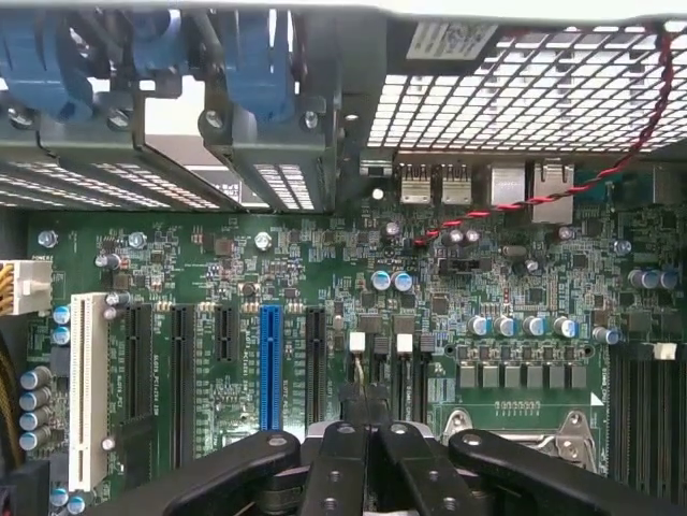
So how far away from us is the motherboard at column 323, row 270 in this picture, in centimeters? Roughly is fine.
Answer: 20
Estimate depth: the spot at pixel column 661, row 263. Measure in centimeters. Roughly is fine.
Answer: 20
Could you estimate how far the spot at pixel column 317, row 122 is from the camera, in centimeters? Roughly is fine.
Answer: 9
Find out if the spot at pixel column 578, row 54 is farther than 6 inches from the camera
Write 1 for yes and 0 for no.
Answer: 0
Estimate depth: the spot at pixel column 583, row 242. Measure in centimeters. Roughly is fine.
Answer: 20
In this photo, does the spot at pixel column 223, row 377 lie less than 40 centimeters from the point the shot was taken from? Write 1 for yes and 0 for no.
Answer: 1
